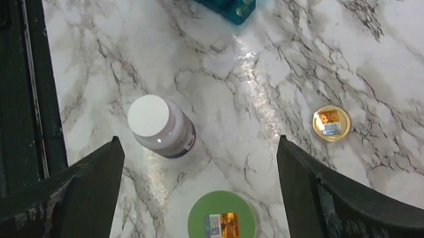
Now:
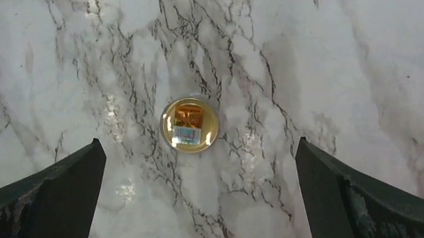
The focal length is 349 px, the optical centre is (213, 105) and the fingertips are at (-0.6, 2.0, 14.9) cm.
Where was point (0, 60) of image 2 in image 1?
[201, 121]
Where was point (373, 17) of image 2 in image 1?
[415, 38]
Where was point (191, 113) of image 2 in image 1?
[330, 113]
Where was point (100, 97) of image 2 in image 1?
[267, 127]
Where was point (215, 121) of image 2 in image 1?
[347, 116]
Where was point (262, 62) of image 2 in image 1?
[360, 79]
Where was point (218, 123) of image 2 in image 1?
[349, 118]
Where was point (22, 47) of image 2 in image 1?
[213, 109]
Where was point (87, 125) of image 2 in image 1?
[262, 146]
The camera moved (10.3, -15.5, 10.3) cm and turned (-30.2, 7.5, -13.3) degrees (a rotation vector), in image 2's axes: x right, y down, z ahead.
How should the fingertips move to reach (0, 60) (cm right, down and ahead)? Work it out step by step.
Match in image 1: (201, 121)
Lens distortion: small
Without the rotation = (201, 121) rotated by (30.2, -7.5, 13.3) degrees = (169, -87)
Disparity in x = 169 - 0 = 169 px
Pixels from centre = 169 - 213 = -44 px
Depth = (focal length × move right - pixels from centre × move ahead) / disparity = (349 × 10.3 - (-44) × 10.3) / 169 = (3594.7 - (-453.2)) / 169 = 4047.9 / 169 = 24.0 cm
Right of the camera ≈ -14.9 cm
Down from the camera ≈ -3.1 cm
From the fingertips = (right, down, depth) - fingertips = (-14.9, -3.1, 24.0) - (-0.6, 2.0, 14.9) = (-14.3, -5.1, 9.1) cm
Between the fingers? no
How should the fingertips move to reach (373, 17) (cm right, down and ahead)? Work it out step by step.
Match in image 1: (415, 38)
Lens distortion: small
Without the rotation = (415, 38) rotated by (30.2, -7.5, 13.3) degrees = (431, -122)
Disparity in y = -122 - 17 = -139 px
Pixels from centre = -122 - 105 = -227 px
Depth = (focal length × move down - pixels from centre × move ahead) / disparity = (349 × (-15.5) - (-227) × 10.3) / (-139) = (-5409.5 - (-2338.1)) / (-139) = -3071.4 / (-139) = 22.1 cm
Right of the camera = (x - centre x) × depth / focal length = (373 - 213) × 22.1 / 349 = 10.1 cm
Down from the camera = (y - centre y) × depth / focal length = (17 - 105) × 22.1 / 349 = -5.6 cm
From the fingertips = (right, down, depth) - fingertips = (10.1, -5.6, 22.1) - (-0.6, 2.0, 14.9) = (10.7, -7.6, 7.2) cm
Between the fingers? no
